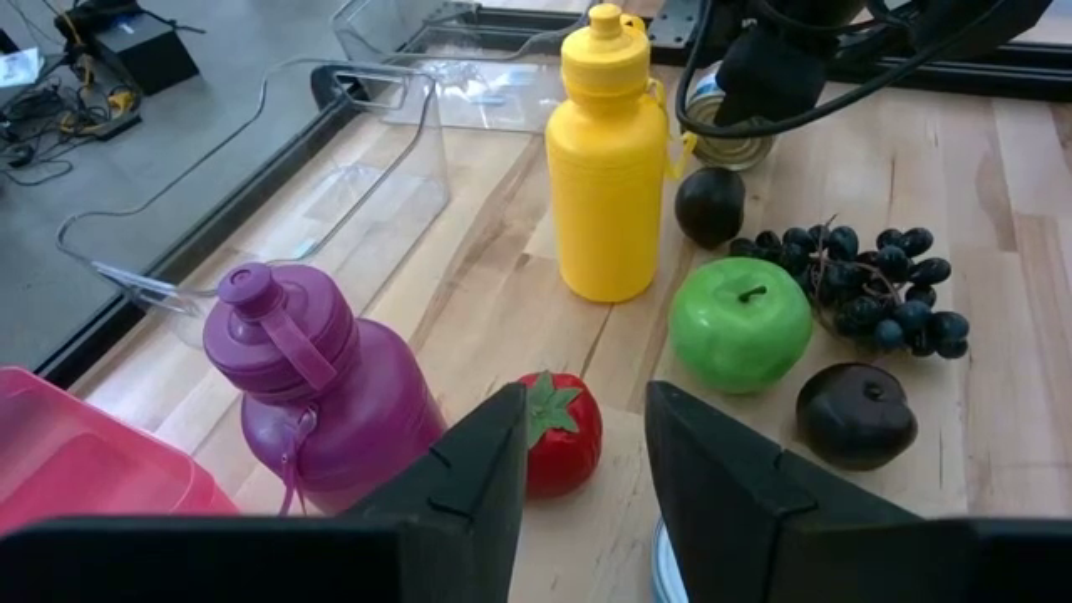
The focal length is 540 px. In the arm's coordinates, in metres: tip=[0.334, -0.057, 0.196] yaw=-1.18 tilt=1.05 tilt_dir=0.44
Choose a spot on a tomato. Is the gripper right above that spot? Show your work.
Tomato: pixel (556, 434)
Where the gripper would land: below the image
Error right in the image: about -0.016 m
Error up in the image: about 0.071 m
Image right, in the arm's axes = (cos(yaw), sin(yaw)) = (cos(-1.18), sin(-1.18)) = (0.381, -0.925)
Image up, in the arm's axes = (-sin(yaw), cos(yaw)) = (0.925, 0.381)
Move = error right * image right + error up * image up = -0.016 * (0.381, -0.925) + 0.071 * (0.925, 0.381) = (0.060, 0.042) m
Target = tip + move = (0.334, -0.057) + (0.060, 0.042) = (0.394, -0.015) m
Distance to move = sqrt(0.060^2 + 0.042^2) = 0.073 m
Lined up (within 0.02 m)? 0.073 >= 0.02, so no
